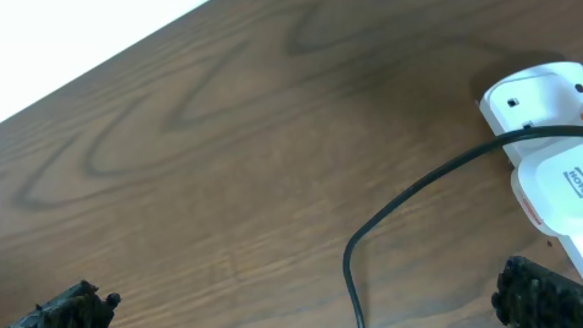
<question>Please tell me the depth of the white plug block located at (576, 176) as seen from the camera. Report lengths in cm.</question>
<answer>21.7</answer>
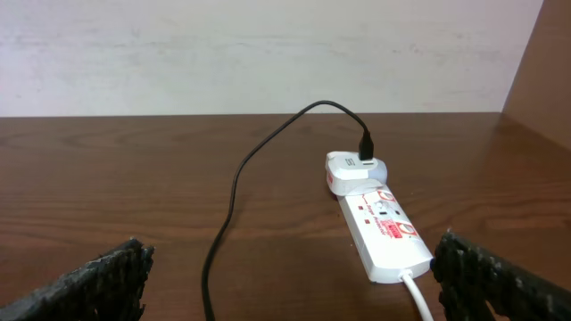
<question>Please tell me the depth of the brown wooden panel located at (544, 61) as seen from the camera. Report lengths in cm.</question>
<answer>56.4</answer>
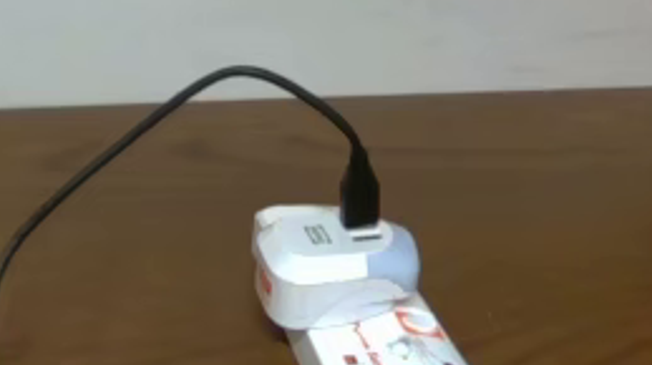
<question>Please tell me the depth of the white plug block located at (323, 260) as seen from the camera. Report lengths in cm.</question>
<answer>34.9</answer>
